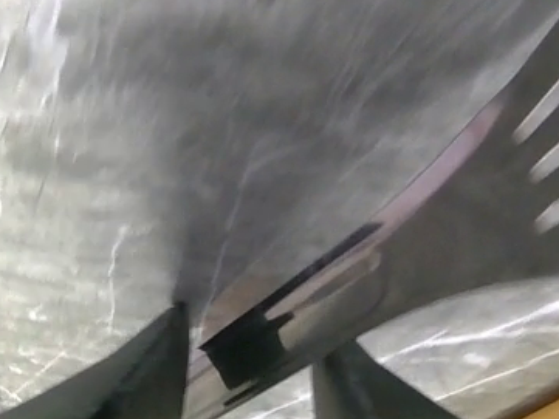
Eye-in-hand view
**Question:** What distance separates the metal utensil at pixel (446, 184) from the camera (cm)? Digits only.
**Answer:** 11.3

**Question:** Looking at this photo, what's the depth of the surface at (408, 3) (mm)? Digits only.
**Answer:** 87

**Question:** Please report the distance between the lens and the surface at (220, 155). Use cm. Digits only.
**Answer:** 10.9

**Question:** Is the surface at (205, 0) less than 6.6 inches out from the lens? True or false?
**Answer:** true

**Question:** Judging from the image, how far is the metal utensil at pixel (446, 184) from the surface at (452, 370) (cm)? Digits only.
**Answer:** 7.3

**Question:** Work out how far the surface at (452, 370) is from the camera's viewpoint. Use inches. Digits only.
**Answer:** 6.5

